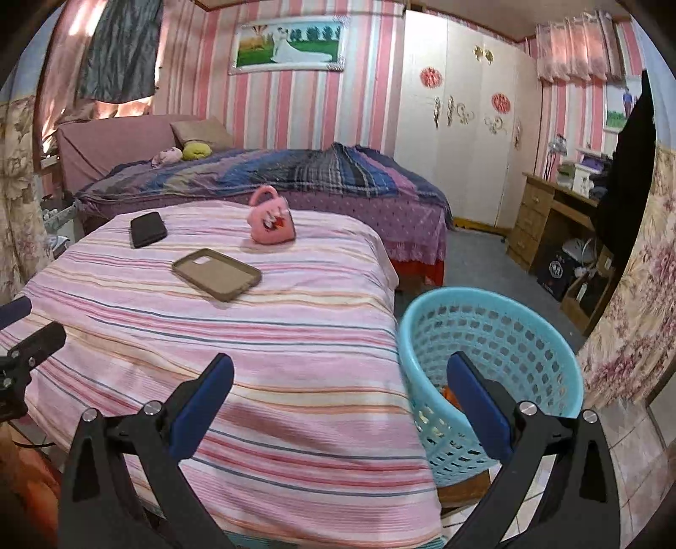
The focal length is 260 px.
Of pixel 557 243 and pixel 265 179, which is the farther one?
pixel 557 243

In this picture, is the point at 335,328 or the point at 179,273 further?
the point at 179,273

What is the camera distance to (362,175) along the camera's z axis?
40.92 inches

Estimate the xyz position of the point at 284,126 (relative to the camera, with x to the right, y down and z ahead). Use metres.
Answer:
(-0.611, -1.693, 2.540)

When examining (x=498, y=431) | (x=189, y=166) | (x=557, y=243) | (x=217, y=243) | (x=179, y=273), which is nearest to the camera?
(x=498, y=431)

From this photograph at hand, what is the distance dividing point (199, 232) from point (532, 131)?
9.868ft

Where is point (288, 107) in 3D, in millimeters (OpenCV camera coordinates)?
(-558, -1889, 2424)

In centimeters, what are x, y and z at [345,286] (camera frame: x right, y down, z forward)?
(0.9, 1.2, 33.1)

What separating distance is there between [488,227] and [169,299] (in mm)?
2779

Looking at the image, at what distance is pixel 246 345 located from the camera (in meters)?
0.231

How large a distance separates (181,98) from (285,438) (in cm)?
334.6

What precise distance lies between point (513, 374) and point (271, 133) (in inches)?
120.79

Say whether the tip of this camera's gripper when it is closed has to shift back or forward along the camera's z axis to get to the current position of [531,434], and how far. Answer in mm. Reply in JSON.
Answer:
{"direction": "back", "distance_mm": 81}

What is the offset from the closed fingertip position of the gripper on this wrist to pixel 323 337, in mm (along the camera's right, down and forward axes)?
(-17, 22, 122)

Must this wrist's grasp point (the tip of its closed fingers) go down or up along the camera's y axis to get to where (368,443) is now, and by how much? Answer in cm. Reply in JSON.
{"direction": "down", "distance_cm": 8.4}

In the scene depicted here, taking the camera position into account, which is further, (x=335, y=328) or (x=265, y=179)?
(x=265, y=179)

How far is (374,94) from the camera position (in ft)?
7.628

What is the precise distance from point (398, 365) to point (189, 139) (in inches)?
109.18

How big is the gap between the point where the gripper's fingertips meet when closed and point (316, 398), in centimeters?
8.7

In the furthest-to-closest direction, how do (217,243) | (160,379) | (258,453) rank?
1. (217,243)
2. (160,379)
3. (258,453)

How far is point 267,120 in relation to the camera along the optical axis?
98.50 inches

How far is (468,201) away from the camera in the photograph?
226.8 cm

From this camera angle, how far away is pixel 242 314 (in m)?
0.271

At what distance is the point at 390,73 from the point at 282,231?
2864 millimetres

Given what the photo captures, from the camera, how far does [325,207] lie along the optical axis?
982 millimetres

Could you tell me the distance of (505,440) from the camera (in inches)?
2.18

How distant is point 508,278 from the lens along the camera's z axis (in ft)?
5.032
